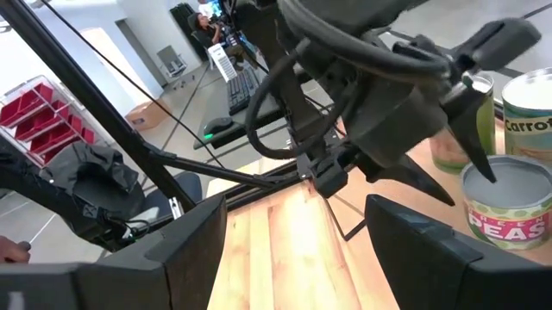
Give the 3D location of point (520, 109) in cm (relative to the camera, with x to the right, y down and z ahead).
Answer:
(21.9, -4.2, 24.2)

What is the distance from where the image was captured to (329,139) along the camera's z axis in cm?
66.9

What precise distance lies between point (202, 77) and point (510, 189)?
5.707m

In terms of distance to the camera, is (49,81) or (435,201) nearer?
(435,201)

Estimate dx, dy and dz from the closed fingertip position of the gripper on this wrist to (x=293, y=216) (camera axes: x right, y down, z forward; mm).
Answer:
(36, 112, 506)

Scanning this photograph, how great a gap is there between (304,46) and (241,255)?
0.485 meters

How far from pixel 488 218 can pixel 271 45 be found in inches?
15.32

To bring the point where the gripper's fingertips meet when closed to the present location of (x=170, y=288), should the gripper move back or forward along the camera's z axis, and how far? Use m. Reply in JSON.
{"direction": "back", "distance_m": 0.050}

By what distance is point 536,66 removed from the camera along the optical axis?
6.870 ft

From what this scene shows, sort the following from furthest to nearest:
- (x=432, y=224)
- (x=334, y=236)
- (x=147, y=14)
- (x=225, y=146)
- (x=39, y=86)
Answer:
(x=147, y=14), (x=39, y=86), (x=225, y=146), (x=334, y=236), (x=432, y=224)

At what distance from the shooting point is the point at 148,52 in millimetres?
5564

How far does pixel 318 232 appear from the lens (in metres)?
0.550

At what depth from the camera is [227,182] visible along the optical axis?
0.844m

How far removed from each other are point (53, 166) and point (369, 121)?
1691 millimetres

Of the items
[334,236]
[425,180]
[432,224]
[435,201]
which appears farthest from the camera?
[334,236]

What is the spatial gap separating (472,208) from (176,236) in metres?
0.277

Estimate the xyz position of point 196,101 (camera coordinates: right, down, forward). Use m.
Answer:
(-1.255, -0.932, 4.577)

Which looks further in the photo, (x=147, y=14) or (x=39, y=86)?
(x=147, y=14)

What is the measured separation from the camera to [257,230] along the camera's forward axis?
63.3 cm

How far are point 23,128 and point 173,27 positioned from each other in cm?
306.4

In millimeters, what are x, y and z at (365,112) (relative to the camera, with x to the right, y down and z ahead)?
(61, -30, 182)

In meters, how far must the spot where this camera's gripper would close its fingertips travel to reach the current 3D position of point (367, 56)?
0.092

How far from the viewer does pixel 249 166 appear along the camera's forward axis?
0.870 m

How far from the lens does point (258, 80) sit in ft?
3.981

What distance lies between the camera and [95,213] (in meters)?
0.734

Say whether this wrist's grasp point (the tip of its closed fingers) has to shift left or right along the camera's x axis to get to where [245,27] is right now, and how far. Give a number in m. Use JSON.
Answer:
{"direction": "left", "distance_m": 0.054}

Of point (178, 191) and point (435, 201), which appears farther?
point (178, 191)
